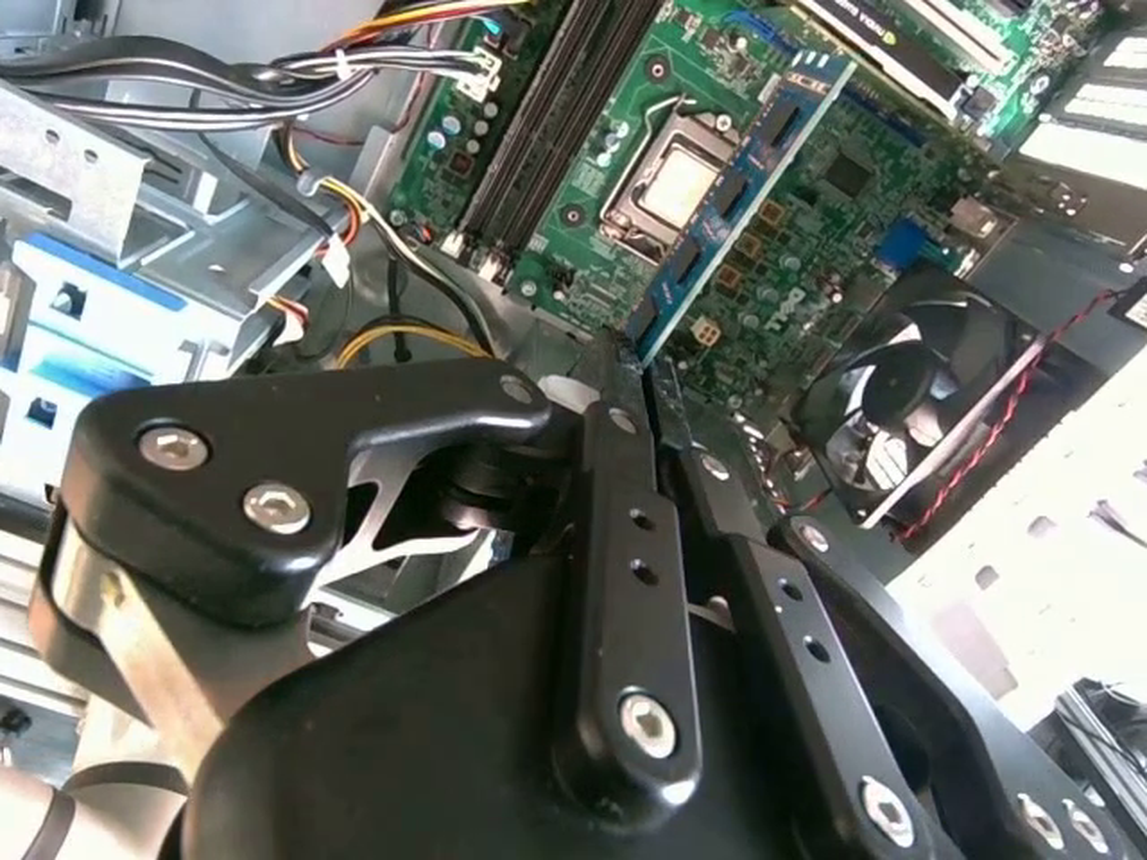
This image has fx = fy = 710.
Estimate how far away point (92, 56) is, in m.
0.209
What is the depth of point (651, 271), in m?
0.361
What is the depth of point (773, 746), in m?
0.074
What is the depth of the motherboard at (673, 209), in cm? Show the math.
Actual size: about 27.9 cm
Opposite edges: (391, 209), (991, 209)
Size in pixels = 991 - 391 = 600 px
Distance from the camera = focal length * actual size / size in pixels = 710 * 27.9 / 600 = 33.0 cm
